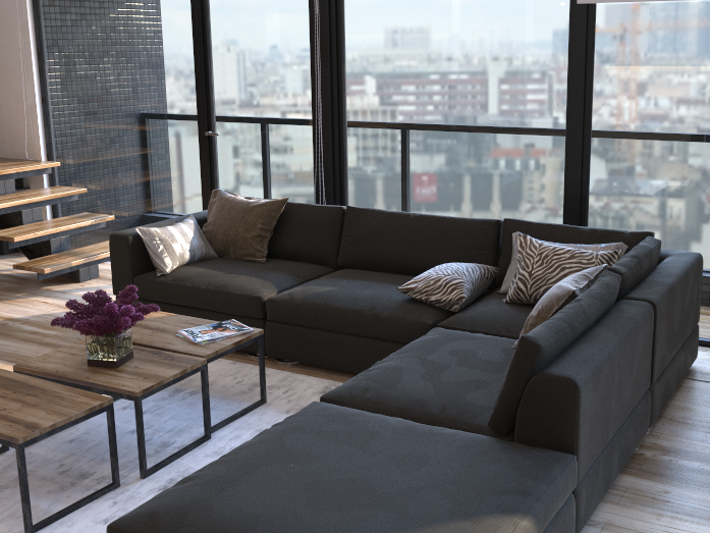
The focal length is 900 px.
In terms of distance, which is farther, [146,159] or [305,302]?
[146,159]

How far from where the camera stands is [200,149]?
20.6 feet

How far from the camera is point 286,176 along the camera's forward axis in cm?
599

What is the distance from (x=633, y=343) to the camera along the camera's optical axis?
3287mm

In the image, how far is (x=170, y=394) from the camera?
14.0 ft

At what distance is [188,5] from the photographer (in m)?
6.09

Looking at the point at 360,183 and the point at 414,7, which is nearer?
the point at 414,7

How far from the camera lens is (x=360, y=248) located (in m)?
5.05

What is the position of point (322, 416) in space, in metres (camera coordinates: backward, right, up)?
(-3.08, -0.11, -0.51)

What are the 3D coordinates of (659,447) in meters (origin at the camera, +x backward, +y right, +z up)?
(-3.59, 1.22, -0.73)

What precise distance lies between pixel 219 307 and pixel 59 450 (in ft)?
4.17

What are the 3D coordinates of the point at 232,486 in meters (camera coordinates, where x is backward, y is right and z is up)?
(-2.58, -0.34, -0.62)

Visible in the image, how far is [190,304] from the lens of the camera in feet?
16.0

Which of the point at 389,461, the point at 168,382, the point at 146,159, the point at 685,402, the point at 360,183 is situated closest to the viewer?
the point at 389,461

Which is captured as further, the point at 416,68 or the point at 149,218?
the point at 149,218

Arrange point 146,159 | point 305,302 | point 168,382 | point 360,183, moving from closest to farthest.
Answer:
point 168,382 < point 305,302 < point 360,183 < point 146,159

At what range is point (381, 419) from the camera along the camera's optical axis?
120 inches

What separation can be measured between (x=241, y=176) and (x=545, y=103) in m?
2.23

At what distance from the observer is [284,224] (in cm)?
535

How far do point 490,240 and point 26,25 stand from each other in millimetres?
4164

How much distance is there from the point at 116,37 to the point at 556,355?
4667 millimetres

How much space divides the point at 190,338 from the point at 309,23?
2.53 metres

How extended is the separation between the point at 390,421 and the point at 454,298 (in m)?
1.29
